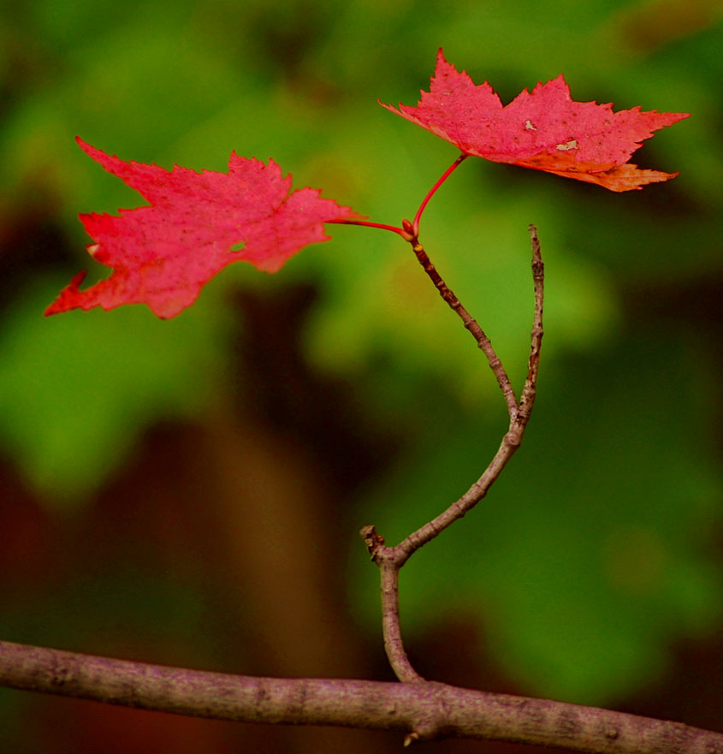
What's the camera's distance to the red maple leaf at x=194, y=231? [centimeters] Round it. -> 26
